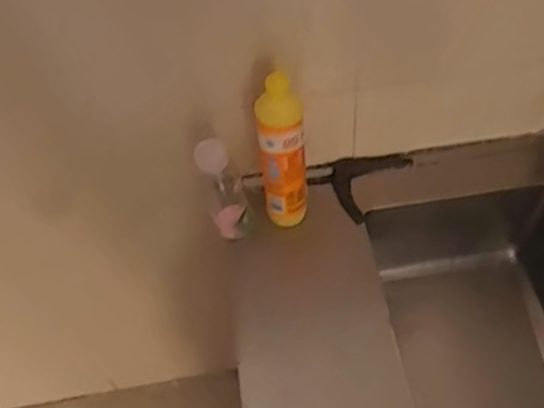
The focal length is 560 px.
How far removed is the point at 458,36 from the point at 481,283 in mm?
461

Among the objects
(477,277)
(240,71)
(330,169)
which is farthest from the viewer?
(477,277)

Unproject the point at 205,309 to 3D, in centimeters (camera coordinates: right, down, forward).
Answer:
(-12.2, 19.3, 102.6)

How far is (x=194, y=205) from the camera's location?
898mm

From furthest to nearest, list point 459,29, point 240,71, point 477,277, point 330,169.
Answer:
point 477,277 → point 330,169 → point 240,71 → point 459,29

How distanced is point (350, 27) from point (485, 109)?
263mm

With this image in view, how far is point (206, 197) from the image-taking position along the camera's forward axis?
887mm

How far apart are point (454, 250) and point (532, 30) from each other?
1.226 ft

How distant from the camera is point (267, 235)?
78.2 cm

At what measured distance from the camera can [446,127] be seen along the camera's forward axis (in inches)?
31.36

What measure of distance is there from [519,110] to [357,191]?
259 millimetres

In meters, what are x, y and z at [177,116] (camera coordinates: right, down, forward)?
(-0.132, -0.121, 0.780)

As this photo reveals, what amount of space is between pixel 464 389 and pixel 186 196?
1.897 ft

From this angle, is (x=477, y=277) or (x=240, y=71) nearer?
(x=240, y=71)

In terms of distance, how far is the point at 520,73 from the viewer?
722mm

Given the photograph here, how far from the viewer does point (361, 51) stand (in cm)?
66.0

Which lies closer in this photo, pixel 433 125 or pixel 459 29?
pixel 459 29

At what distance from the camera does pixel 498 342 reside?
937 mm

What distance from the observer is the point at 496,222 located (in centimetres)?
88.3

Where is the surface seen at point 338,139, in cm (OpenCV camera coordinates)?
(9.5, -9.2, 79.5)

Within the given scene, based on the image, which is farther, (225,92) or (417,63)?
(225,92)

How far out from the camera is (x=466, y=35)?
2.162 feet

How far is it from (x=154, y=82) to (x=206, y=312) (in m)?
0.464
